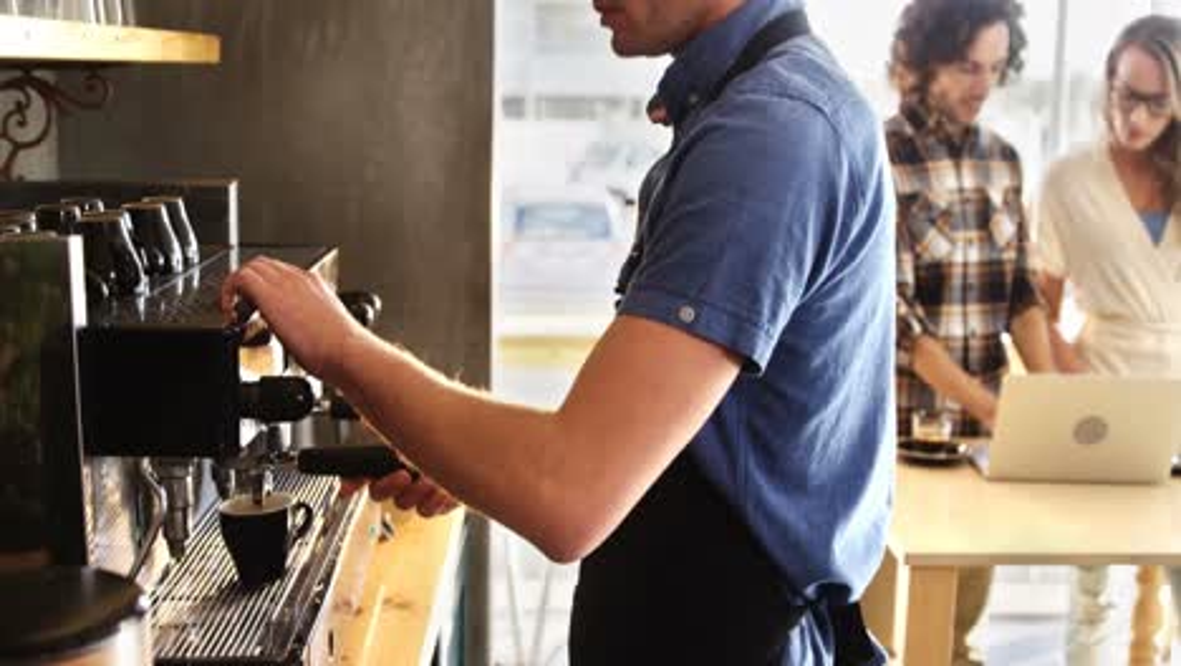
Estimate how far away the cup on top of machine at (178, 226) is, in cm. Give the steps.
Opposite edges: (158, 195), (198, 263)
Actual span ≈ 9.0 cm
Span in pixels = √((198 - 158)² + (263 - 195)²) = 79 px
Focal length ≈ 1340 px
Distance = focal length × actual span / span in pixels = 1340 × 9.0 / 79 = 152.7 cm
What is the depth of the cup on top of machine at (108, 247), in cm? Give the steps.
Opposite edges: (97, 211), (125, 296)
Actual span ≈ 8.6 cm
Span in pixels = √((125 - 97)² + (296 - 211)²) = 89 px
Distance = focal length × actual span / span in pixels = 1340 × 8.6 / 89 = 129.5 cm
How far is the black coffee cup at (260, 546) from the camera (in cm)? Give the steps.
Opposite edges: (268, 492), (268, 584)
Actual span ≈ 9.2 cm
Span in pixels = 584 - 492 = 92 px
Distance = focal length × actual span / span in pixels = 1340 × 9.2 / 92 = 134.0 cm
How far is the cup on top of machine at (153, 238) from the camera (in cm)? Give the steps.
Opposite edges: (142, 201), (170, 275)
Actual span ≈ 8.4 cm
Span in pixels = √((170 - 142)² + (275 - 201)²) = 79 px
Distance = focal length × actual span / span in pixels = 1340 × 8.4 / 79 = 142.5 cm
